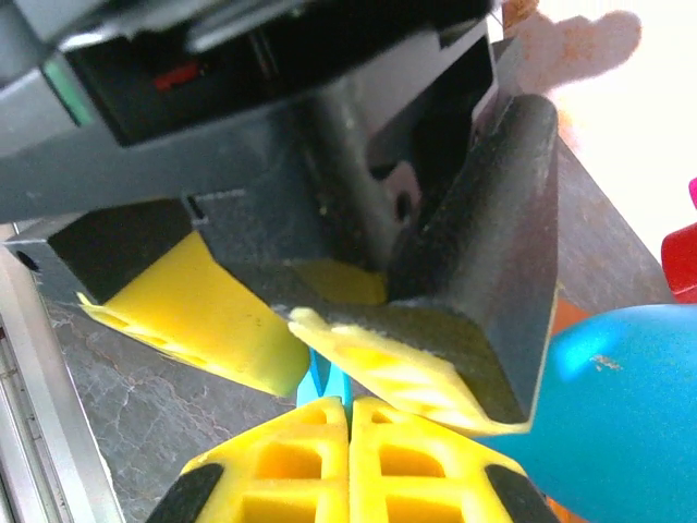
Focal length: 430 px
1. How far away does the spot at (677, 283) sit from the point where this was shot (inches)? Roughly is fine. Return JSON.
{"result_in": 8}
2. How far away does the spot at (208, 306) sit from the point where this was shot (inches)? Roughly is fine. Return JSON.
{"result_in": 4}
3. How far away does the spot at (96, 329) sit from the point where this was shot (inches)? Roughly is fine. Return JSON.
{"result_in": 9}
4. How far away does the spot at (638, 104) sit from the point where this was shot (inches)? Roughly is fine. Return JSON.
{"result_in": 23}
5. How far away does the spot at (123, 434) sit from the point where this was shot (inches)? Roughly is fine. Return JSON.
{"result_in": 9}
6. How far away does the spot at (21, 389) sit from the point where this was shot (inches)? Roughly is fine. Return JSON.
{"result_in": 8}
